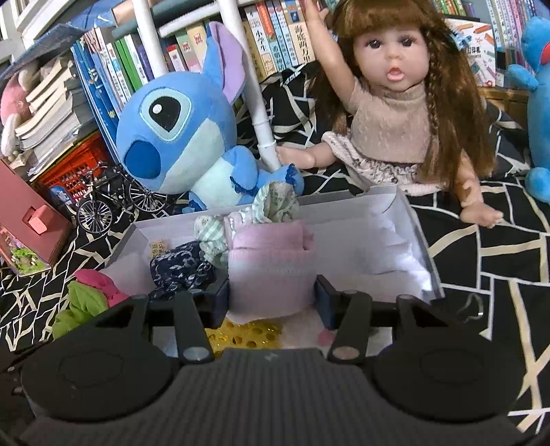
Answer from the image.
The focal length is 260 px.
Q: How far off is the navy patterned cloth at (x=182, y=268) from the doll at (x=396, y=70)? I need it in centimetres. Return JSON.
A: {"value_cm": 23.6}
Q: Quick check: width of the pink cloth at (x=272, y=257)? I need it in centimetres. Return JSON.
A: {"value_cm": 4.4}
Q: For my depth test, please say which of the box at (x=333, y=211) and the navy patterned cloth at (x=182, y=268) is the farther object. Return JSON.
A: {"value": "box"}
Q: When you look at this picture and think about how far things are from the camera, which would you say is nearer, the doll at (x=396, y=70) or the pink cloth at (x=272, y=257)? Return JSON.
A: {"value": "pink cloth"}
